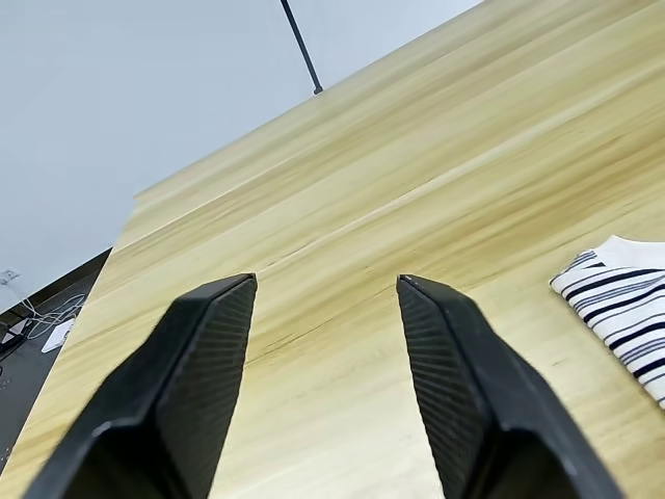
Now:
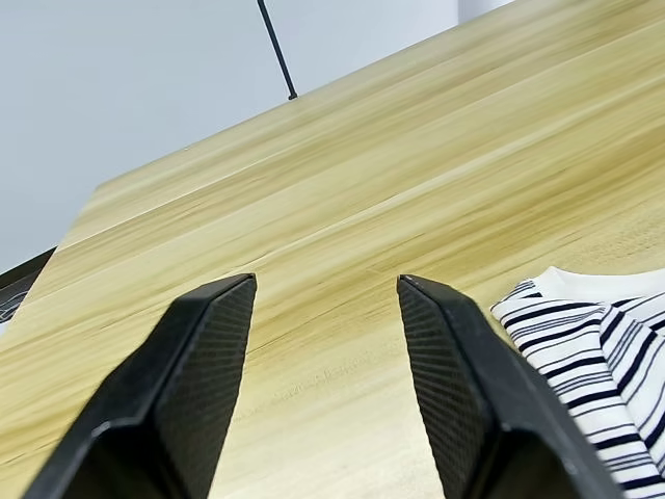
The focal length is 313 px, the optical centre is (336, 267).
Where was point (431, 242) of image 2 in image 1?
[478, 221]
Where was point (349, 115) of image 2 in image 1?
[379, 104]
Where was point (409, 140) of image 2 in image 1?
[445, 122]
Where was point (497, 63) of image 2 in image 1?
[532, 36]
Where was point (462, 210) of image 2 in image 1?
[509, 186]
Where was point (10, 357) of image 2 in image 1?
[80, 350]
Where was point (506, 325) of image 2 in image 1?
[568, 297]
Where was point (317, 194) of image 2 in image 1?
[354, 183]
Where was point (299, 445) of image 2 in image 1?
[362, 419]
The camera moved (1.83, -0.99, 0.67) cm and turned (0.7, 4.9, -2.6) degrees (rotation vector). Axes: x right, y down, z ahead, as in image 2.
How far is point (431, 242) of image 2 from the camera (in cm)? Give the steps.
In image 1: (478, 221)
Lens distortion: small
Corrected for the turn = (478, 221) rotated by (-0.7, -4.9, 2.6) degrees = (448, 232)
Disparity in x = 448 − 431 = 17 px
Pixels from centre = 448 − 336 = 112 px
Depth = (focal length × move right − pixels from centre × move ahead) / disparity = (313 × 1.83 − 112 × 0.67) / 17 = (572.79 − 75.04) / 17 = 497.75 / 17 = 29.3 cm
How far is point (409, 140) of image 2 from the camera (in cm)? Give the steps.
In image 1: (445, 122)
Lens distortion: small
Corrected for the turn = (445, 122) rotated by (-0.7, -4.9, 2.6) degrees = (421, 135)
Disparity in x = 421 − 409 = 12 px
Pixels from centre = 421 − 336 = 85 px
Depth = (focal length × move right − pixels from centre × move ahead) / disparity = (313 × 1.83 − 85 × 0.67) / 12 = (572.79 − 56.95) / 12 = 515.84 / 12 = 43.0 cm
